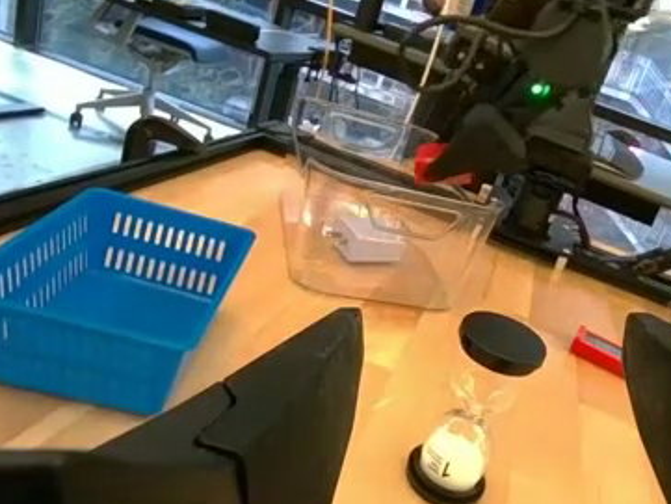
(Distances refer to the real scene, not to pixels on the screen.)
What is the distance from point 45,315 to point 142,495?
281mm

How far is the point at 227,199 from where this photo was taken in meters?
0.630

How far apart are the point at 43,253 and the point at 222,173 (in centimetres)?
32.6

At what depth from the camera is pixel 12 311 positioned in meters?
0.302

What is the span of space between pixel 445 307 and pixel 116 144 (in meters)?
2.861

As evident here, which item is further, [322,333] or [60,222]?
[60,222]

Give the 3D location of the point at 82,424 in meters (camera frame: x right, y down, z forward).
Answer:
(-0.121, 0.084, 0.321)

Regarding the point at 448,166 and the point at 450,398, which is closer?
the point at 450,398

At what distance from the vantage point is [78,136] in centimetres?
306.2

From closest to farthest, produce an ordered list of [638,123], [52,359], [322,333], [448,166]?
[322,333], [52,359], [448,166], [638,123]

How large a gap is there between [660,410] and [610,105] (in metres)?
3.384

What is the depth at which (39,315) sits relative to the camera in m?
0.301

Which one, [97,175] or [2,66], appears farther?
[2,66]

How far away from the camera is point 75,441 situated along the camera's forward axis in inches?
12.25

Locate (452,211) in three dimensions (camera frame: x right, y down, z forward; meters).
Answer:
(0.095, -0.033, 0.473)

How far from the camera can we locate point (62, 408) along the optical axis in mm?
328

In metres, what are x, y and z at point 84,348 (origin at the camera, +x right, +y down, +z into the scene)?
(-0.116, 0.045, 0.309)

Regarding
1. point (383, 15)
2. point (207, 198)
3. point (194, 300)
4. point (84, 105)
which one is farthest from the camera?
point (84, 105)

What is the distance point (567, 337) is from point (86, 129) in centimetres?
305.1

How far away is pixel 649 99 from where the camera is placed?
2.967m

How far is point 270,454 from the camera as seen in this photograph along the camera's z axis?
0.068m

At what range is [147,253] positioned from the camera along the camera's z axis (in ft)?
1.450

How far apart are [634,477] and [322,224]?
0.292m
